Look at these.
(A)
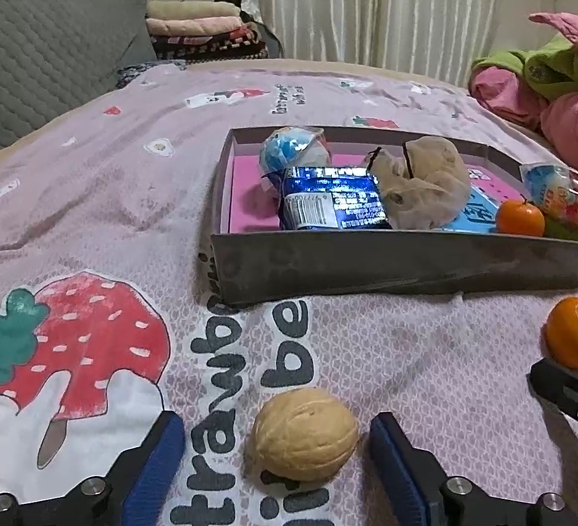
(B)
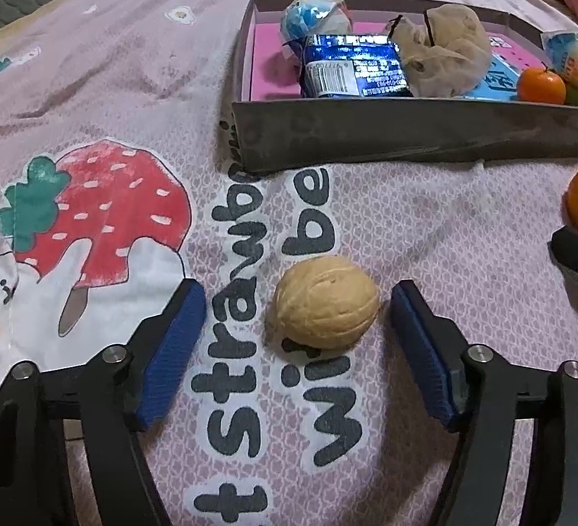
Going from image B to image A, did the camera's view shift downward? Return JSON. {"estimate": "no"}
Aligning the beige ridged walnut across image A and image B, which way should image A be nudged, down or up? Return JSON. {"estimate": "up"}
